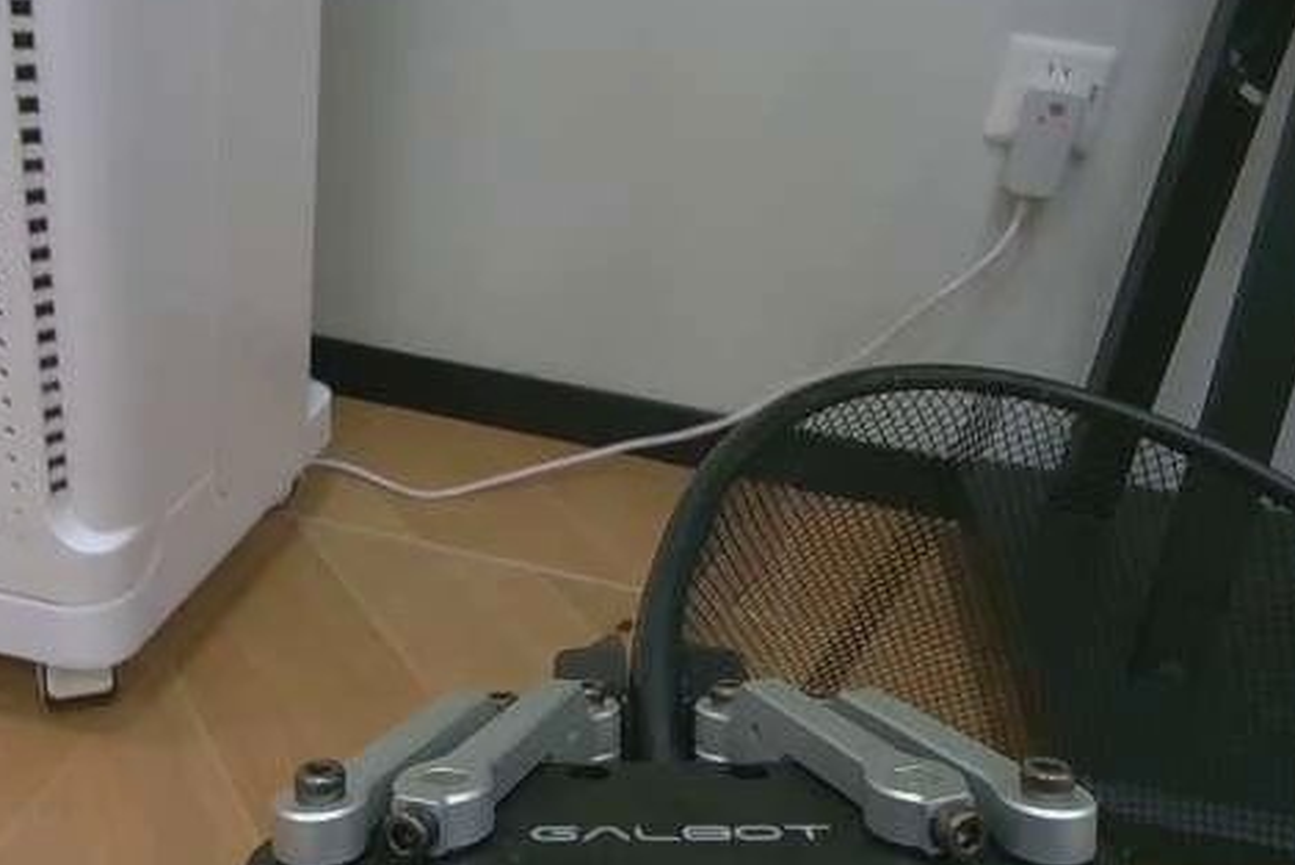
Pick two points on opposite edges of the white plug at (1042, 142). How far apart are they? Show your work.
True size ≈ 8.3 cm
Edges: (1029, 196), (1055, 91)
Apparent size = √((1055 - 1029)² + (196 - 91)²) = 108 px
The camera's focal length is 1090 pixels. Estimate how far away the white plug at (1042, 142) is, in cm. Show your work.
Depth = focal length · true size / apparent size = 1090 · 8.3 / 108 = 83.8 cm
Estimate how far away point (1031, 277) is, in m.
0.937
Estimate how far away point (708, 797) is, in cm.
16.3
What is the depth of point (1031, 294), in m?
0.942
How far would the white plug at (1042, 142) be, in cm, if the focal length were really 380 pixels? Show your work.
Depth = focal length · true size / apparent size = 380 · 8.3 / 108 = 29.2 cm
